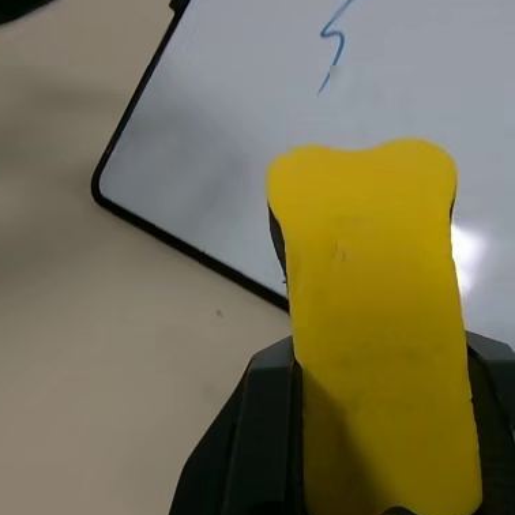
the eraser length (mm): 59
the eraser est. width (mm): 26
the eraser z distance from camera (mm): 82
